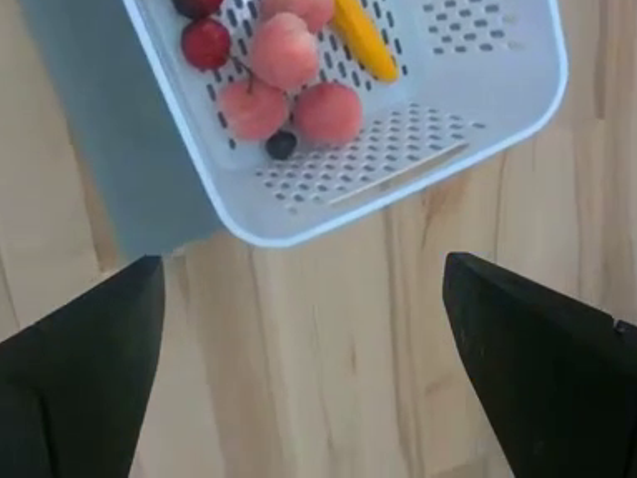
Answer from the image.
To approach the small red fruit near (207, 37) from the side away from the pink toy fruit near (328, 110), do I come in from the right or left, in the camera view? Answer: left
If the arm picks up the pink toy fruit near (328, 110) and sets it down on the small red fruit near (207, 37), is its sideways motion in the image leftward? Answer: yes
Which of the small red fruit near (207, 37) or the pink toy fruit near (328, 110) sits with a smaller gap to the image's upper border? Answer: the small red fruit
With scissors working up from the picture's bottom, which of the pink toy fruit near (328, 110) or the small red fruit near (207, 37) do they reach first? Answer: the pink toy fruit
